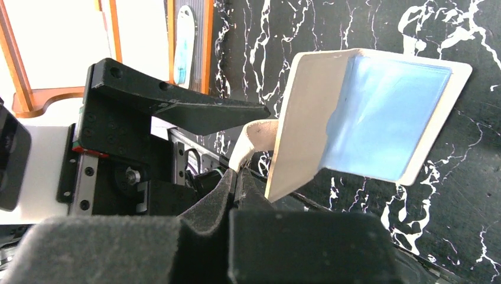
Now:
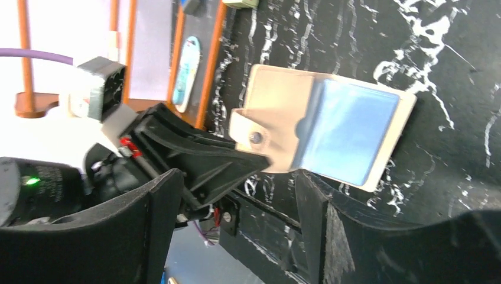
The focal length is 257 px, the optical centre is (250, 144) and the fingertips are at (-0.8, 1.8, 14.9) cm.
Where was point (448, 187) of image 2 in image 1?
[498, 161]
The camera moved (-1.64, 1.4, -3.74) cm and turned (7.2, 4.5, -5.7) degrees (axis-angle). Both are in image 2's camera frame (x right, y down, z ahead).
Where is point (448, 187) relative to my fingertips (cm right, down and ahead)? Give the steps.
In image 1: (498, 161)
Lens distortion: small
With the camera's turn undone = (498, 161) rotated by (-7.2, -4.5, 5.7) degrees = (462, 214)
Parallax in y = 214 - 187 = 27 px
Pixels from centre = 214 - 144 = 70 px
Depth = (focal length × move down - pixels from centre × move ahead) / parallax = (257 × 1.4 - 70 × (-3.74)) / 27 = (359.8 - (-261.8)) / 27 = 621.6 / 27 = 23.0 cm
Right of the camera ≈ 17.9 cm
Down from the camera ≈ 3.9 cm
From the fingertips = (right, down, depth) - fingertips = (17.9, 3.9, 23.0) - (-0.8, 1.8, 14.9) = (18.7, 2.1, 8.1) cm
Would the fingertips close on that exact spot? no
